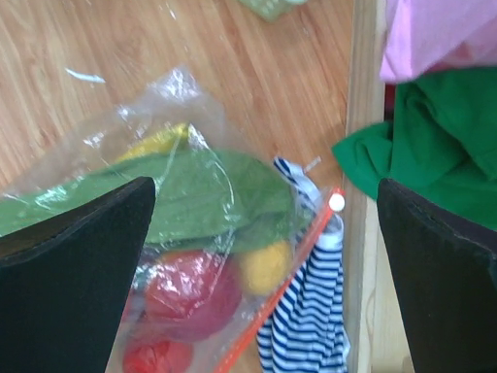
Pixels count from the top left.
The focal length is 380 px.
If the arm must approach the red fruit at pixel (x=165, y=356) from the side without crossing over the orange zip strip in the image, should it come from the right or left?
left
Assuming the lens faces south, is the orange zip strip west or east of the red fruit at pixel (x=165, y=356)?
west
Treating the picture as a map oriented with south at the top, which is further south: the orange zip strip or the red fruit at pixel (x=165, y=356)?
the orange zip strip
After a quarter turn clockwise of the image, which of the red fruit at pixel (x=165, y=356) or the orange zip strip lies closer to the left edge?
the red fruit
